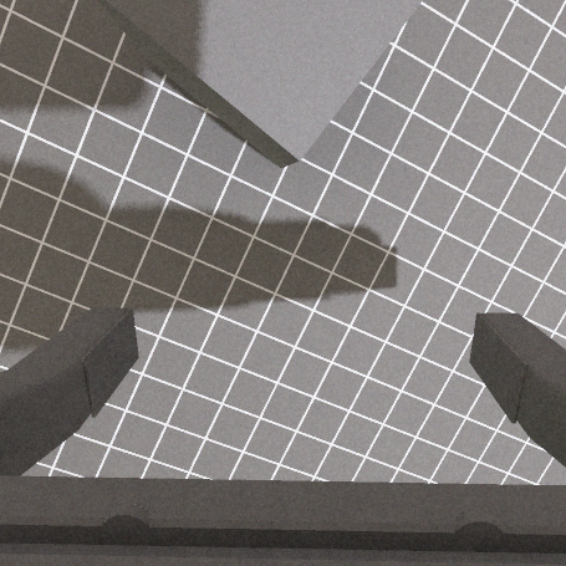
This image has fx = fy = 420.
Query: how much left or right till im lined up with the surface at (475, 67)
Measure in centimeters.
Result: right by 5.4 cm
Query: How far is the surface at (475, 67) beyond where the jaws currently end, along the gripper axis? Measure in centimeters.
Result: 5.8 cm
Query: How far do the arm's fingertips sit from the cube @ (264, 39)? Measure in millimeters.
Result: 64 mm
